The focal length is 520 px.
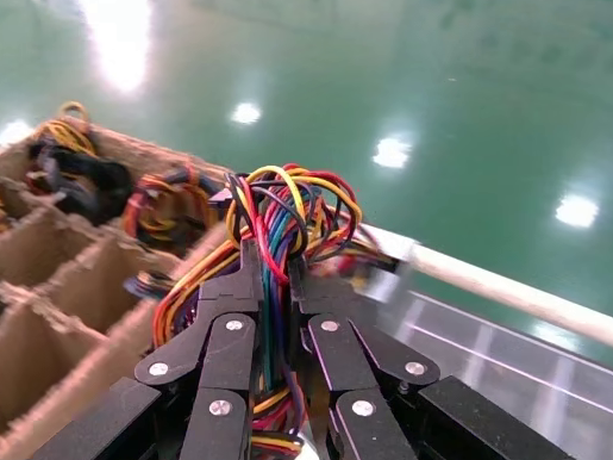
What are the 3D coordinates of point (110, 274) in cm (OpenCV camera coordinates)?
(-17.4, 3.9, 44.0)

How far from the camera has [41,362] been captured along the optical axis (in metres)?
0.395

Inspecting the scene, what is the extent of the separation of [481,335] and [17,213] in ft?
1.639

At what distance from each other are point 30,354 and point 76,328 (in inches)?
2.42

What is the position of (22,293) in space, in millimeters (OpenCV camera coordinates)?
(-224, 50, 381)

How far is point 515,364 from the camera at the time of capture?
1.854ft

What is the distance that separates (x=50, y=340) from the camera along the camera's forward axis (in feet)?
1.291

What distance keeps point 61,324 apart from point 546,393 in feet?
1.545

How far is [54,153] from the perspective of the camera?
46.8cm

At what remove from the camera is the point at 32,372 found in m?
0.389

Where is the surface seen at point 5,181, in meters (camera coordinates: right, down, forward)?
(-0.296, -0.048, 0.478)

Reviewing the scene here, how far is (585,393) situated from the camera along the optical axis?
1.806ft

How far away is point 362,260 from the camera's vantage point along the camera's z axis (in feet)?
1.437

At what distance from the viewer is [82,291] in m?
0.417

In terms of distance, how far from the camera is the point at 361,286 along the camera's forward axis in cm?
42.7
